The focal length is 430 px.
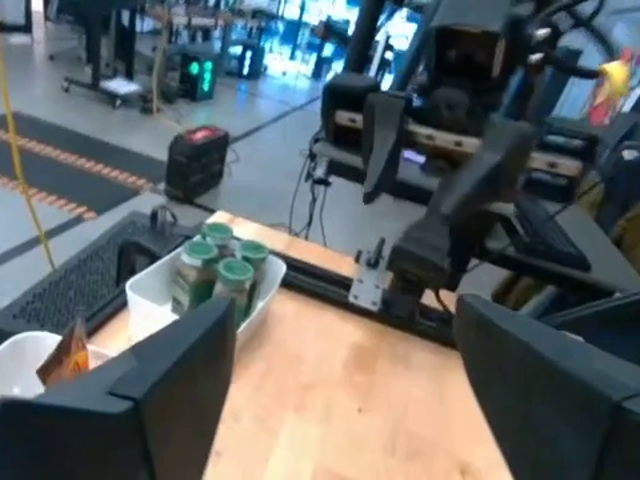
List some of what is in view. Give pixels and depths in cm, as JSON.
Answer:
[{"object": "green-lidded jars", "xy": [224, 267], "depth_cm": 52.5}]

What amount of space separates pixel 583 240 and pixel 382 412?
0.806 meters

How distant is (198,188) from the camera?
271.1cm

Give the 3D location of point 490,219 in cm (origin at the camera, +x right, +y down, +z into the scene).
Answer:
(36.6, -4.4, 94.7)

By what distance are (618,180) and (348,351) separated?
1.259 m

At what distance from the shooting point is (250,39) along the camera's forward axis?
4724mm

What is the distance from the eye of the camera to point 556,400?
0.232 ft

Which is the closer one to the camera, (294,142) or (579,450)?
(579,450)

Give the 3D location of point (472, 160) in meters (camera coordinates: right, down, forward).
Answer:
(0.093, -0.048, 0.267)

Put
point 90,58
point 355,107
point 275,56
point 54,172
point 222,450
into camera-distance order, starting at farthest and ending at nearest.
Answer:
point 275,56
point 90,58
point 54,172
point 222,450
point 355,107

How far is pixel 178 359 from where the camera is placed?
69 millimetres

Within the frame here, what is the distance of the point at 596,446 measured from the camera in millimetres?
63

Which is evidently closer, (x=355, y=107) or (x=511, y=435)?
(x=511, y=435)

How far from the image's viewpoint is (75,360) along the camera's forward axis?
364 mm

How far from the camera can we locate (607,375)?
6.6cm

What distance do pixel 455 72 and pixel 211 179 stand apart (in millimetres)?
2691

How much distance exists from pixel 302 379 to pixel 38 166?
2.691 metres

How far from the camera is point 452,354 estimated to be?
2.204 ft
